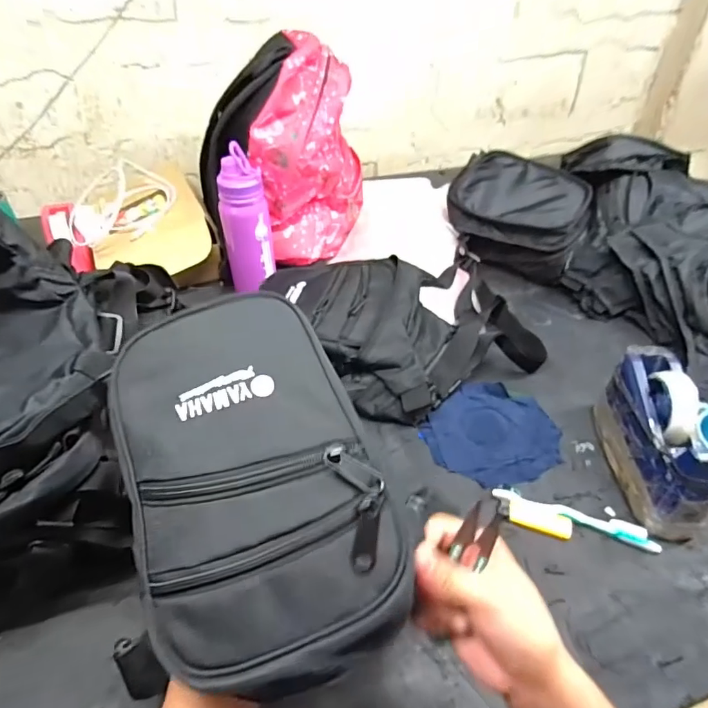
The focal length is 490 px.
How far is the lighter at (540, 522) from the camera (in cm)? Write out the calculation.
Endpoints: (507, 508), (573, 528)
True size ≈ 7.9 cm
Size in the image = sqrt((573 - 507)^2 + (528 - 508)^2) = 69 px
Distance = focal length * true size / size in the image = 490 * 7.9 / 69 = 56.1 cm
